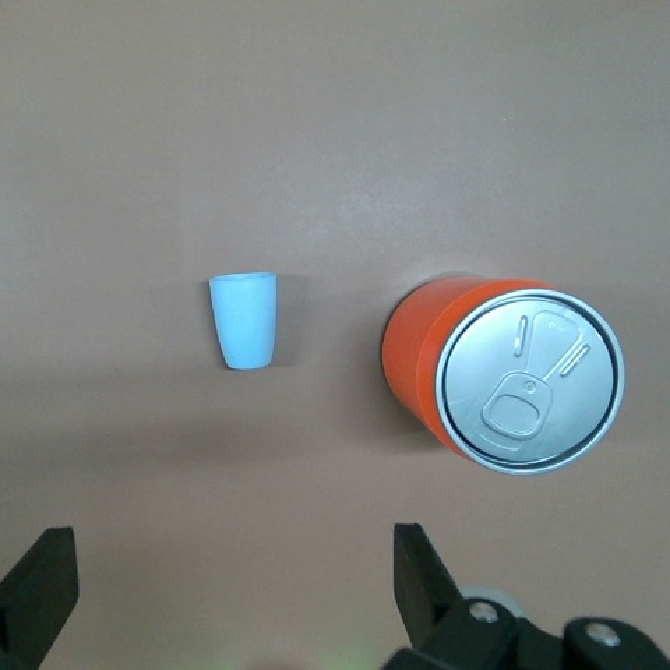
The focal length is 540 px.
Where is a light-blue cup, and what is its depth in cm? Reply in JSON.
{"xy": [244, 299], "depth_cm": 60.3}
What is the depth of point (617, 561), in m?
0.699
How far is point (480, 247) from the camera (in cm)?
65.6
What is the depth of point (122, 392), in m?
0.687
